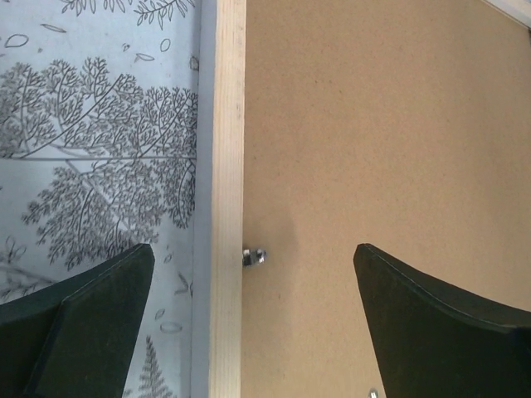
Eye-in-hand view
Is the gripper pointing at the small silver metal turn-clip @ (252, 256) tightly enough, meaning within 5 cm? Yep
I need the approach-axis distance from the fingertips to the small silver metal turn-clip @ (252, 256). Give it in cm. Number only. 1.1
